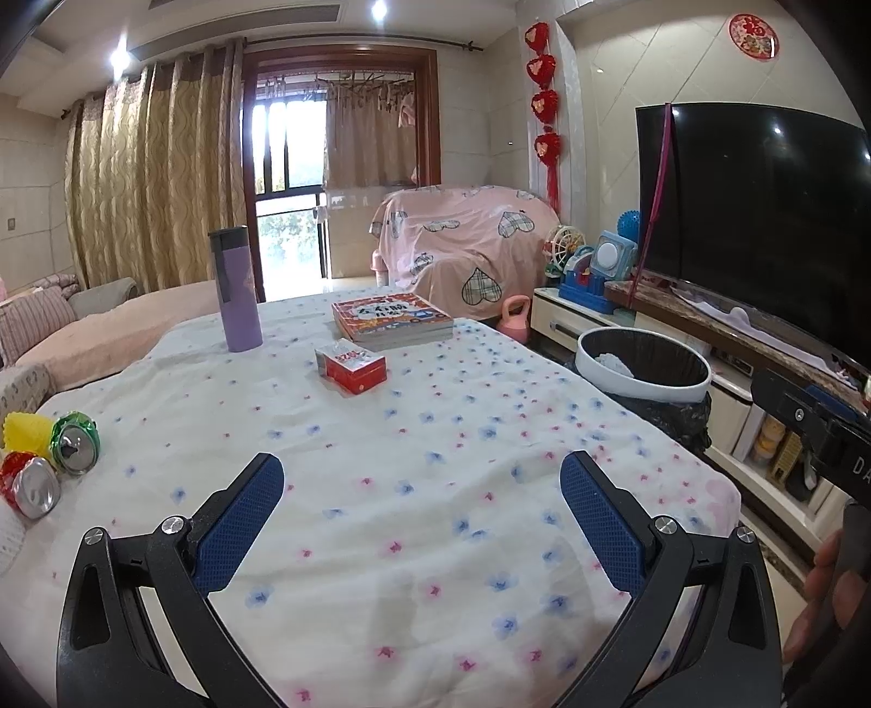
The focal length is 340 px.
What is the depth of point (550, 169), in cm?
153.2
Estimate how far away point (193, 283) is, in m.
1.918
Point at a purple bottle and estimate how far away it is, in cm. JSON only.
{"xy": [235, 287], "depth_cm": 43.7}
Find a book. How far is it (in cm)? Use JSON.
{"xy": [393, 322], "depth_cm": 49.5}
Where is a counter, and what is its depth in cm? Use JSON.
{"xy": [412, 434], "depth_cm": 29.7}
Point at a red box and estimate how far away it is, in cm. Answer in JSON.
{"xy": [353, 365], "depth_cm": 36.8}
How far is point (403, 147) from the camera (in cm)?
307.5
